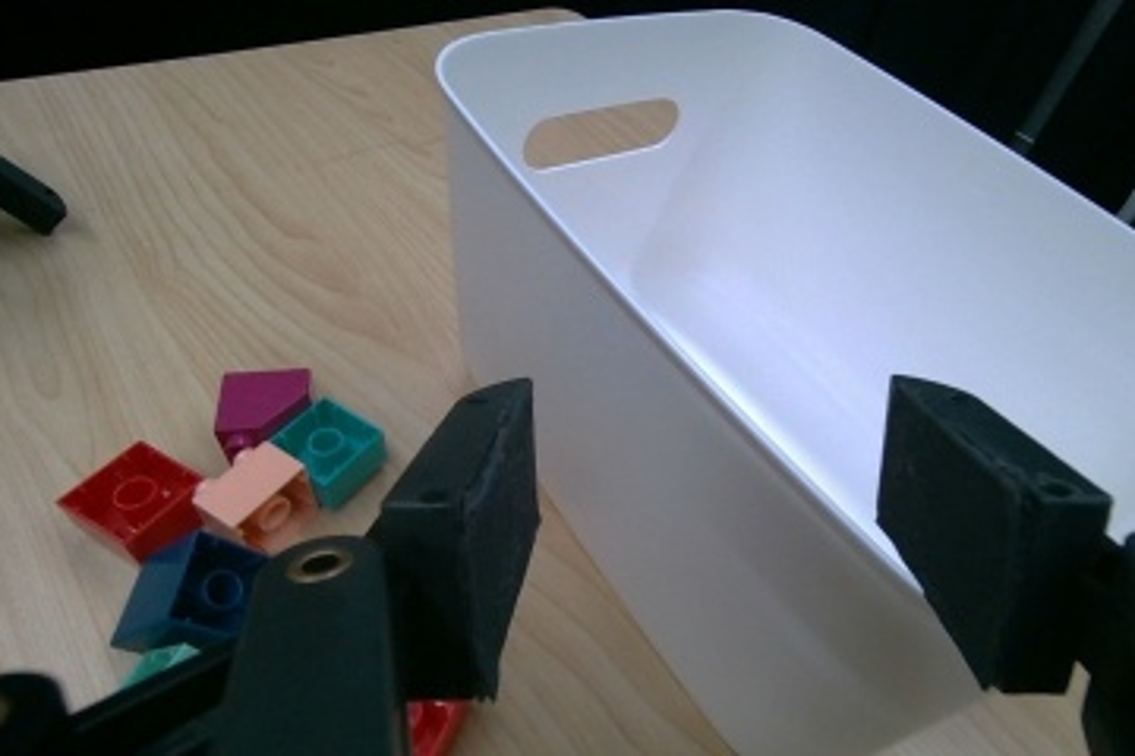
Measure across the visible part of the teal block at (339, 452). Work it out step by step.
Physical size ≈ 3.7 cm
Opposite edges: (309, 412), (364, 485)
Apparent size = √((364 - 309)² + (485 - 412)²) = 91 px
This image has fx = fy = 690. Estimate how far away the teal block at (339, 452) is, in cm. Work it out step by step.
Distance = focal length · physical size / apparent size = 690 · 3.7 / 91 = 28.1 cm
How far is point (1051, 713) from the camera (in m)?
0.270
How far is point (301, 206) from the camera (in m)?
0.389
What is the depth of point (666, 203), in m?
0.334
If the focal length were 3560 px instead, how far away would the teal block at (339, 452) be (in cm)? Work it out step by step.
Distance = focal length · physical size / apparent size = 3560 · 3.7 / 91 = 144.7 cm
